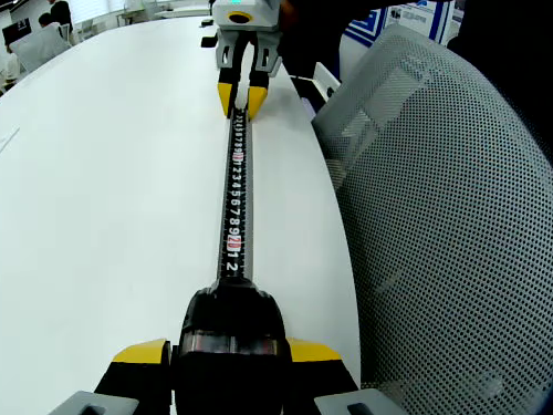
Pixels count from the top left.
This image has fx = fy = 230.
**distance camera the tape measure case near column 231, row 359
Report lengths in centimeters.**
About 7 cm.

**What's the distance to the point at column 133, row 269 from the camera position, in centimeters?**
16 cm.

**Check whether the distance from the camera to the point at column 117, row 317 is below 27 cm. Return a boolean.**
true

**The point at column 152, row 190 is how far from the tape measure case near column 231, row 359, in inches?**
Approximately 7 in.

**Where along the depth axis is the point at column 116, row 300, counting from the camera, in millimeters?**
Roughly 139 mm from the viewpoint.

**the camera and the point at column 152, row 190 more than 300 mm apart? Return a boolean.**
false

